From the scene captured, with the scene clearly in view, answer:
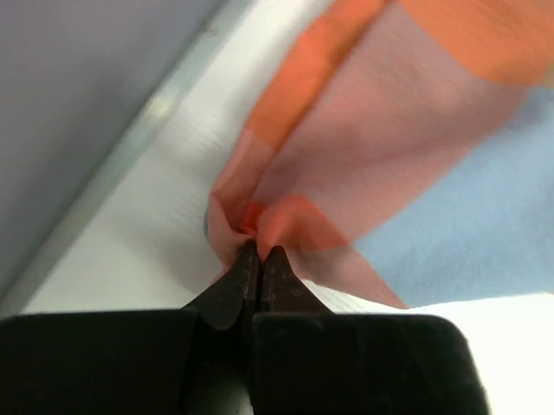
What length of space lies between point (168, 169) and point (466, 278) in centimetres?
13.9

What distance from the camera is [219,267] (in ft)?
0.512

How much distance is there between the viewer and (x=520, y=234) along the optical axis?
14.3 cm

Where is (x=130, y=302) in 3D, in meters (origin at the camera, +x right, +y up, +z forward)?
(-0.068, -0.041, 0.154)

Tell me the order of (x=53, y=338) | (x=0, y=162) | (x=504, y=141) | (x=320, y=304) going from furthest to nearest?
(x=504, y=141), (x=0, y=162), (x=320, y=304), (x=53, y=338)

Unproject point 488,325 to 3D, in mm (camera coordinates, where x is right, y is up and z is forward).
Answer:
(108, -58, 173)

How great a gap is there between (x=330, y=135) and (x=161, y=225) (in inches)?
3.32

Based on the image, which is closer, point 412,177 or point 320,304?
point 320,304

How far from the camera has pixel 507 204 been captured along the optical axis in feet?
0.464

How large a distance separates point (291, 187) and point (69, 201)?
4.07 inches

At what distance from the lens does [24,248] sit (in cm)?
15.2

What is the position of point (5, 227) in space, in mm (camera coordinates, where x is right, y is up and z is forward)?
(-114, -6, 139)

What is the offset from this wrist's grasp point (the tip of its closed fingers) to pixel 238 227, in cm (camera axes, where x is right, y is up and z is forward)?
(-1.2, 1.0, -0.3)

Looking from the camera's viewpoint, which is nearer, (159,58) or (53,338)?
(53,338)

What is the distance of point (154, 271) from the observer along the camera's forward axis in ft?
0.503

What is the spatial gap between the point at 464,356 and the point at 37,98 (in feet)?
0.450

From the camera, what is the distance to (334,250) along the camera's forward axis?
0.144 meters

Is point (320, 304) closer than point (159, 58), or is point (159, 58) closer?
point (320, 304)

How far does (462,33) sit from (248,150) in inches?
4.17

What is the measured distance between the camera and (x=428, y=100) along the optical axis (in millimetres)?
145

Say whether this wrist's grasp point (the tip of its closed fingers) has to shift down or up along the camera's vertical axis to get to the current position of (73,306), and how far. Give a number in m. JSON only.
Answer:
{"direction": "down", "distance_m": 0.026}

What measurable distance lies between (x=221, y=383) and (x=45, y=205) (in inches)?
5.39

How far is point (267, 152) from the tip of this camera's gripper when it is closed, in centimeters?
4.3

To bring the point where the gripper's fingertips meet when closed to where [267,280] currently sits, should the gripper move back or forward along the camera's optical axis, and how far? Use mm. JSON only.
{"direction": "back", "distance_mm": 51}

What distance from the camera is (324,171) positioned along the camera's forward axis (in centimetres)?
14.5

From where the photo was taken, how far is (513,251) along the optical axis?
14.4 cm

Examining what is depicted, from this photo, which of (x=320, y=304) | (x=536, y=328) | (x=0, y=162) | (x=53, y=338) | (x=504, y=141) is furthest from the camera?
(x=536, y=328)
